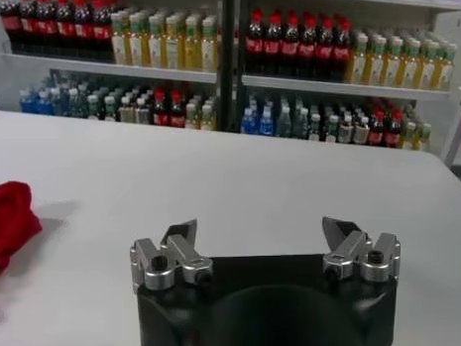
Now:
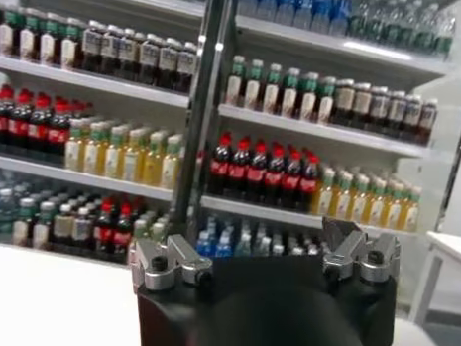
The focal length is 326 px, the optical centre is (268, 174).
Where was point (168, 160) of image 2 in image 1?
[206, 43]
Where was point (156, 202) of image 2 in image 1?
[201, 86]
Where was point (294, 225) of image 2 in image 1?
[330, 94]
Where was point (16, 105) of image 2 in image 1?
[57, 6]
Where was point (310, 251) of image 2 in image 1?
[346, 117]
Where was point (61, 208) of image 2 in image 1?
[122, 101]
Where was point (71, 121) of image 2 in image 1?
[110, 16]
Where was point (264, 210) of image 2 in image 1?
[300, 82]
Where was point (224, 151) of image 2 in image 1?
[257, 27]
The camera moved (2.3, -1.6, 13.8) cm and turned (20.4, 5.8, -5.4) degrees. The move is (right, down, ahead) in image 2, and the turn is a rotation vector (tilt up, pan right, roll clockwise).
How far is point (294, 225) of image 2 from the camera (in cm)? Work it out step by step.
Match in image 1: (330, 94)
Lens distortion: small
With the camera's turn undone = (330, 94) rotated by (-20.4, -5.8, 5.4) degrees = (297, 216)
Disparity in y = 216 - 225 = -9 px, too small to triangulate
Depth ~ 150.9 cm
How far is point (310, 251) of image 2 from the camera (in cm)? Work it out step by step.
Match in image 1: (346, 117)
Lens distortion: small
With the camera's turn undone = (346, 117) rotated by (-20.4, -5.8, 5.4) degrees = (311, 240)
Disparity in y = 240 - 251 = -11 px
Pixels from centre = 240 - 174 = 66 px
Depth = (focal length * move down - pixels from centre * move ahead) / disparity = (326 * (-1.6) - 66 * 13.8) / (-11) = (-521.6 - 910.8) / (-11) = -1432.4 / (-11) = 130.2 cm
